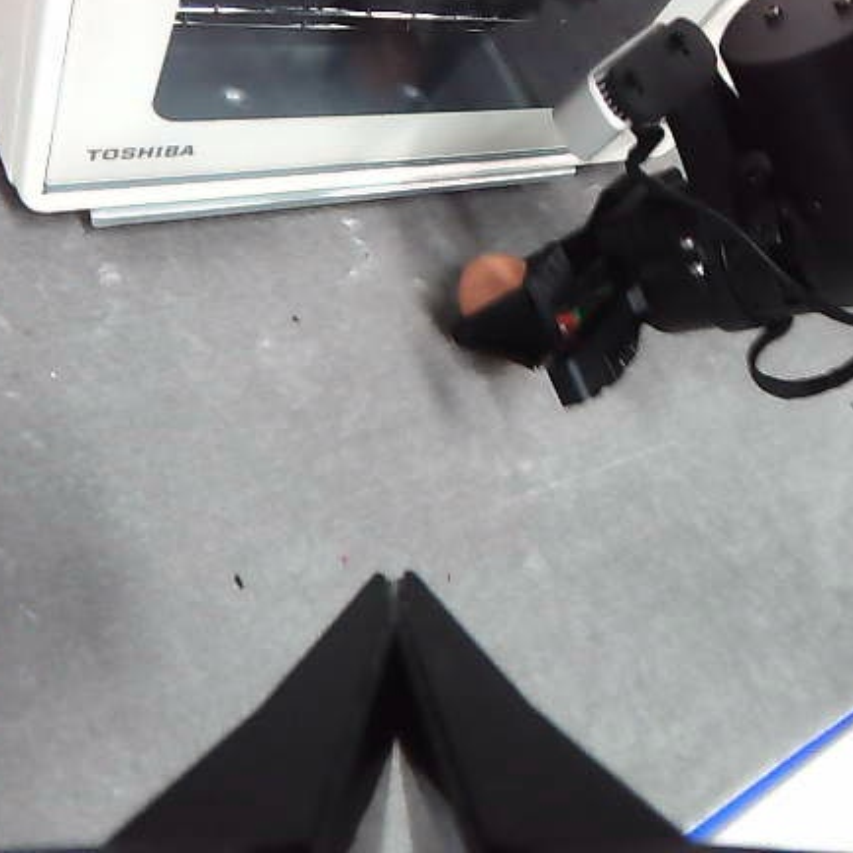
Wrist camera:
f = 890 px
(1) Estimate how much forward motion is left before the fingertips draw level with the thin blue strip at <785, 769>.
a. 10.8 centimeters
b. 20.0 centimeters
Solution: b
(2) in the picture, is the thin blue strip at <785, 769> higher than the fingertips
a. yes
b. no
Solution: b
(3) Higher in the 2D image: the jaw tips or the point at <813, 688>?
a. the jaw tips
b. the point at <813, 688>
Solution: a
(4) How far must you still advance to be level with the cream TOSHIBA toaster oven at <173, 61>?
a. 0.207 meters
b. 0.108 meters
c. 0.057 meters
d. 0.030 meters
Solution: a
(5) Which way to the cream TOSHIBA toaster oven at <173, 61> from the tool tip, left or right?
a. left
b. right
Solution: a
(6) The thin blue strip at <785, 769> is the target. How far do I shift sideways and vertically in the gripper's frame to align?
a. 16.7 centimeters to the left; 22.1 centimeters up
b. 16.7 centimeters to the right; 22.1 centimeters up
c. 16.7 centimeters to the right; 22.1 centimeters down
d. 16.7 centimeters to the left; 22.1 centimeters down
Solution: c
